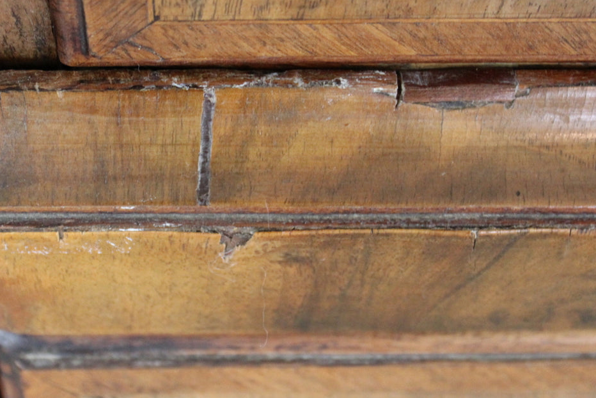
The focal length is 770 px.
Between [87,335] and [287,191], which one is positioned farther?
[87,335]

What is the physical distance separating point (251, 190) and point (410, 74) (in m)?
0.11

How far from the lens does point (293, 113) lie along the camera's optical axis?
16.3 inches

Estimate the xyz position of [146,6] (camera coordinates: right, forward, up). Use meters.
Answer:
(-0.08, 0.39, 0.10)

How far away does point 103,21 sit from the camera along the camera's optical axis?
1.27 ft

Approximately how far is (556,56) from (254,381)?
0.94ft

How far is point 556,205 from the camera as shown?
42 cm

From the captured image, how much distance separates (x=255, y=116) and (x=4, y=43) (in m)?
0.14

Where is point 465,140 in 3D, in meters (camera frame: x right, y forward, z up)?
(0.09, 0.42, 0.03)

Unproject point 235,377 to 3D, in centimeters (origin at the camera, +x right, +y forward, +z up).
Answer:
(-4, 54, -12)

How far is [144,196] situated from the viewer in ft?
1.31

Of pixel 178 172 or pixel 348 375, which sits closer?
pixel 178 172

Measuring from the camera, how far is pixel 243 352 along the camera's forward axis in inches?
20.3

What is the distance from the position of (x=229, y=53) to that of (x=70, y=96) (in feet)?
0.29

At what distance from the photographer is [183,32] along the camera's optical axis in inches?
15.8

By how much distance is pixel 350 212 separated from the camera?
1.36 ft

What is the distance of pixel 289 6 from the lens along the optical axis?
15.5 inches

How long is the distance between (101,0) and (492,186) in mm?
226

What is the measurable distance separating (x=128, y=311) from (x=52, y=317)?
5 cm

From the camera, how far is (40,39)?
1.33 ft
